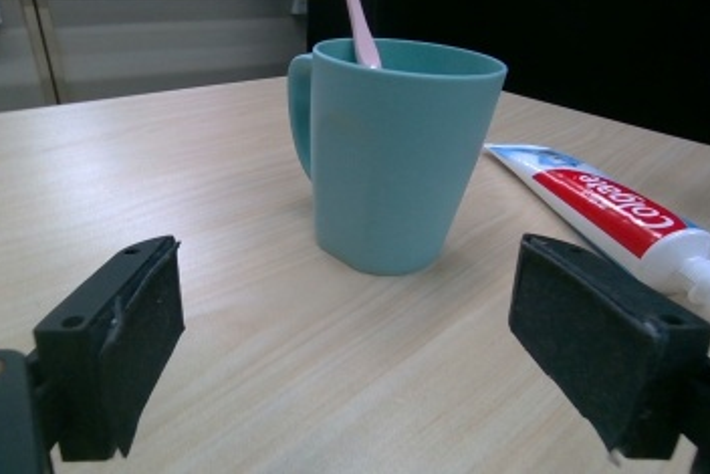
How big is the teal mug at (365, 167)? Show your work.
Actual size: about 12.3 cm
Edges: (336, 256), (408, 40)
Size in pixels = sqrt((408 - 336)^2 + (256 - 40)^2) = 228 px
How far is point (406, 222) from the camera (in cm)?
20.4
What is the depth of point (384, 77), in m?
0.166
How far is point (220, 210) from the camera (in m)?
0.271
